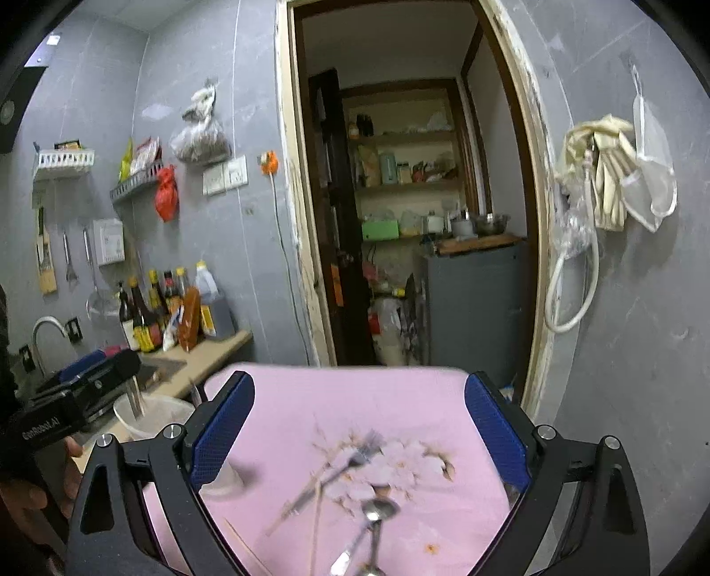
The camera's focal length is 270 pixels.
> From where the camera sits, does point (139, 204) lie nearer than point (393, 220)?
yes
> is point (297, 353) nearer to camera compared to point (354, 132)
yes
> Find the distance between point (393, 220) and point (244, 395). Answer in centimeters.
181.1
> 50 centimeters — is point (463, 361) closer than that to the camera?
no
> How much extra depth does point (555, 221) have over point (244, 395) in centimeters?
48.9
> In three-dimensional space, how far apart are point (139, 204) and point (463, 361) in centimeters?
156.0
